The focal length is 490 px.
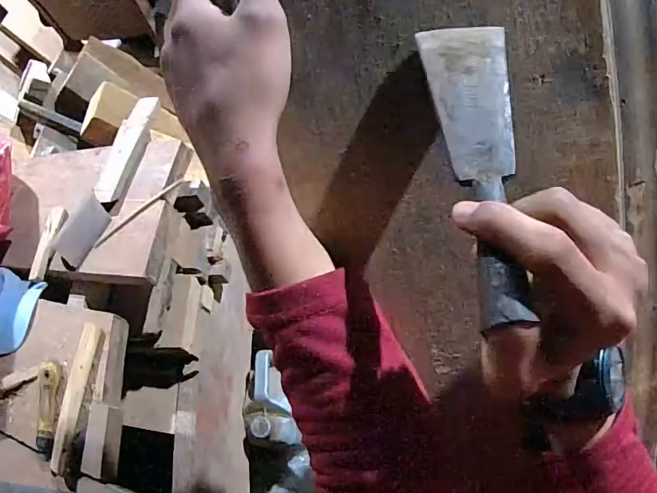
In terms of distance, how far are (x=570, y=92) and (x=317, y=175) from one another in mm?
151

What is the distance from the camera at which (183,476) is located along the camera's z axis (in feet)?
2.402

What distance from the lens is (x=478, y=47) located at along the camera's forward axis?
0.760 feet

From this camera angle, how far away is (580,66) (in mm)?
236

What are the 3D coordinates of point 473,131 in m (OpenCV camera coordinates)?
(0.064, -0.053, 0.213)

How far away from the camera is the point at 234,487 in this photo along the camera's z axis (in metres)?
0.863

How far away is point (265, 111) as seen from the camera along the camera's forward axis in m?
0.235

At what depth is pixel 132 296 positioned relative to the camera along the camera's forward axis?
2.404ft

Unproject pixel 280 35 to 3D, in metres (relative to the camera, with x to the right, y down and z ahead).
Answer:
(-0.030, -0.107, 0.237)

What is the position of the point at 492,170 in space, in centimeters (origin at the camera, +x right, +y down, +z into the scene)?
(7.0, -3.4, 20.3)

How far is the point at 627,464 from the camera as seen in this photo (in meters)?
0.250

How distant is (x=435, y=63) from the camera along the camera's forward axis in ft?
0.759

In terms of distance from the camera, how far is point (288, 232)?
0.245 metres
